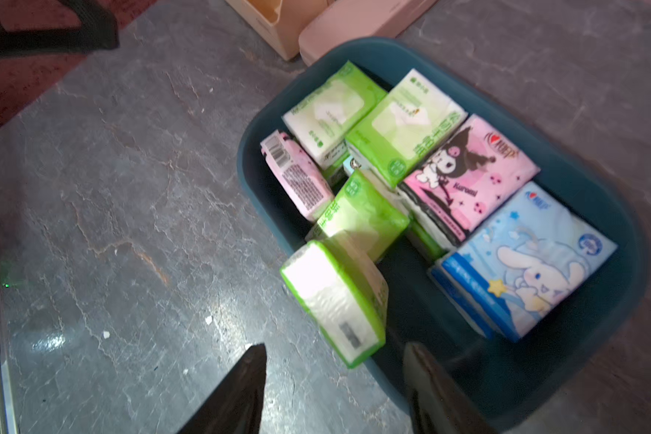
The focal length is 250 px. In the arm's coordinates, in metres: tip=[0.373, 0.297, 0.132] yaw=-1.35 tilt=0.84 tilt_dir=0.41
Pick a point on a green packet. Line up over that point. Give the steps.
Green packet: pixel (334, 281)
Spot straight below the gripper: (340, 354)
Error right in the image: about -0.001 m
Error up in the image: about 0.028 m
Image right, in the arm's axes = (cos(yaw), sin(yaw)) = (cos(-1.35), sin(-1.35)) = (0.219, -0.976)
Image up, in the arm's axes = (-sin(yaw), cos(yaw)) = (0.976, 0.219)
Move = error right * image right + error up * image up = -0.001 * (0.219, -0.976) + 0.028 * (0.976, 0.219) = (0.027, 0.007) m
New position = tip + move = (0.373, 0.297) + (0.027, 0.007) = (0.400, 0.304) m
Length of the move = sqrt(0.027^2 + 0.007^2) = 0.028 m
Already lined up (within 0.02 m)? 0.028 >= 0.02, so no
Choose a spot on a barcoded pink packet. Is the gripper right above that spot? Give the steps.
Barcoded pink packet: pixel (295, 170)
Spot straight below the gripper: (340, 354)
Error right in the image: about -0.042 m
Error up in the image: about 0.112 m
Image right, in the arm's axes = (cos(yaw), sin(yaw)) = (cos(-1.35), sin(-1.35)) = (0.219, -0.976)
Image up, in the arm's axes = (-sin(yaw), cos(yaw)) = (0.976, 0.219)
Move = error right * image right + error up * image up = -0.042 * (0.219, -0.976) + 0.112 * (0.976, 0.219) = (0.100, 0.066) m
New position = tip + move = (0.373, 0.297) + (0.100, 0.066) = (0.473, 0.363) m
Length of the move = sqrt(0.100^2 + 0.066^2) = 0.120 m
Lined up (within 0.02 m)? 0.120 >= 0.02, so no
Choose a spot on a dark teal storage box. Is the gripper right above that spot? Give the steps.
Dark teal storage box: pixel (507, 375)
Spot straight below the gripper: (340, 354)
Error right in the image: about 0.085 m
Error up in the image: about -0.013 m
Image right, in the arm's axes = (cos(yaw), sin(yaw)) = (cos(-1.35), sin(-1.35)) = (0.219, -0.976)
Image up, in the arm's axes = (-sin(yaw), cos(yaw)) = (0.976, 0.219)
Move = error right * image right + error up * image up = 0.085 * (0.219, -0.976) + (-0.013) * (0.976, 0.219) = (0.006, -0.086) m
New position = tip + move = (0.373, 0.297) + (0.006, -0.086) = (0.379, 0.211) m
Length of the move = sqrt(0.006^2 + (-0.086)^2) = 0.086 m
Lined up (within 0.02 m)? 0.086 >= 0.02, so no
